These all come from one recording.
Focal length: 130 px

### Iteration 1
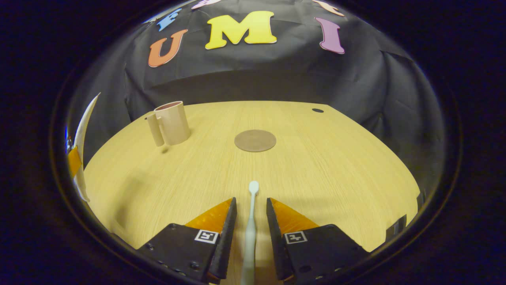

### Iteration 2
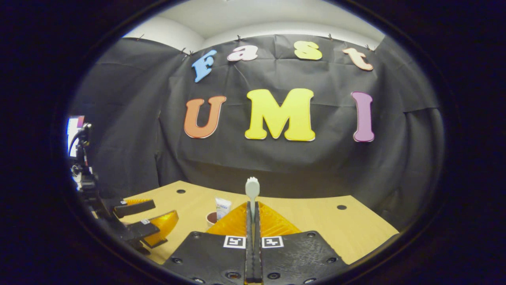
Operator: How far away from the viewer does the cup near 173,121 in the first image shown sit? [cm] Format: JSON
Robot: {"estimate_cm": 26.5}

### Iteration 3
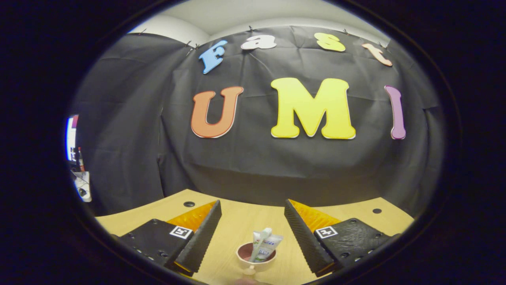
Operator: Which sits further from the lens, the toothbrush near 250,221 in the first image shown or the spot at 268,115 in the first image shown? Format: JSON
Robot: {"estimate": "spot at 268,115 in the first image shown"}
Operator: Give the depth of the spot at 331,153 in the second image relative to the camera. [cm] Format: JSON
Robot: {"estimate_cm": 54.1}
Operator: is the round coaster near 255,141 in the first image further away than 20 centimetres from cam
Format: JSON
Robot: {"estimate": true}
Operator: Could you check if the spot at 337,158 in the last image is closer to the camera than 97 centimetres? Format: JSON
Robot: {"estimate": true}
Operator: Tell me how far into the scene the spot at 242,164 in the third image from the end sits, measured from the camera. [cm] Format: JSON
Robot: {"estimate_cm": 23.3}
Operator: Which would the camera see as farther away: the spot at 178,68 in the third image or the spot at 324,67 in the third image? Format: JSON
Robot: {"estimate": "spot at 178,68 in the third image"}
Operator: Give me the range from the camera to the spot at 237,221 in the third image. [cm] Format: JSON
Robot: {"estimate_cm": 40.7}
